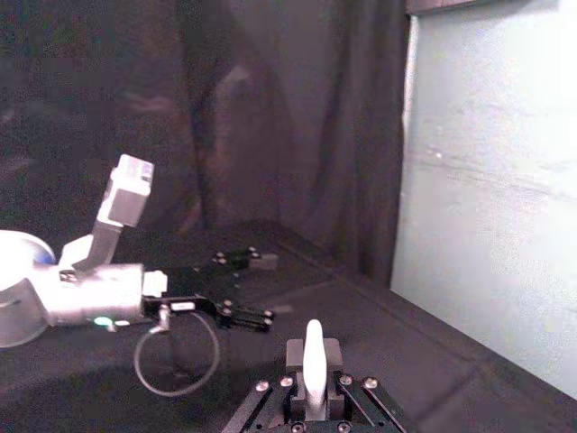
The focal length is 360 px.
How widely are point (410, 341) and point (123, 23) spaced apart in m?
0.718

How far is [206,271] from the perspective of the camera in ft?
1.299

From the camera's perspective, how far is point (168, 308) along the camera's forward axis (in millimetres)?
361

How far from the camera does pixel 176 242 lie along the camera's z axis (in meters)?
0.791

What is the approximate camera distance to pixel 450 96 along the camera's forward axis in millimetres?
759

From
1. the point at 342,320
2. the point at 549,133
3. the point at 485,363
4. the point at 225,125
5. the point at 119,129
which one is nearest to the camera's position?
the point at 485,363

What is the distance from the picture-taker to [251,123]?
0.809 meters

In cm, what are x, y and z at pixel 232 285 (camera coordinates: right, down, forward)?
(-6.1, 7.4, 38.6)

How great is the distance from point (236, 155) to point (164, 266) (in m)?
0.301

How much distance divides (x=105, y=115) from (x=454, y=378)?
727 mm

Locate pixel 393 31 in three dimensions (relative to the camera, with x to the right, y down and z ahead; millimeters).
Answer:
(234, -412, 781)

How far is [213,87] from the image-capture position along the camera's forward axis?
74.9cm

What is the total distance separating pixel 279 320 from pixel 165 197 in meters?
0.426

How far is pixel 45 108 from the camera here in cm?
64.6

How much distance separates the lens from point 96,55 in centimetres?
64.4

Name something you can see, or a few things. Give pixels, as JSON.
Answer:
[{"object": "spoon handle", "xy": [313, 356]}]

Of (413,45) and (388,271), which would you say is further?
(388,271)
